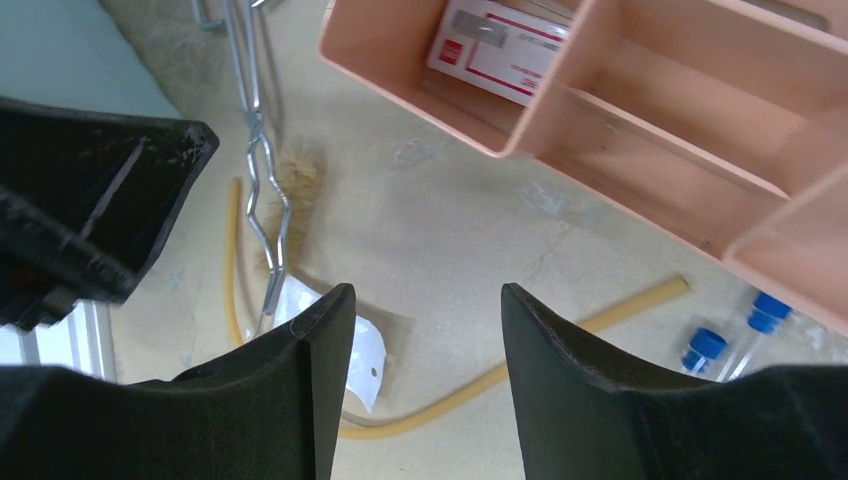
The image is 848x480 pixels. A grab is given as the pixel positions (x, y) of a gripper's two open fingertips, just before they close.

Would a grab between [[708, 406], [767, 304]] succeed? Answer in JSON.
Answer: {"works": false, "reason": "slips"}

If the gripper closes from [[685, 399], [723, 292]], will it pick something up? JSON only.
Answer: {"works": true}

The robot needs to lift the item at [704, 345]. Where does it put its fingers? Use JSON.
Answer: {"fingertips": [[685, 397], [723, 295]]}

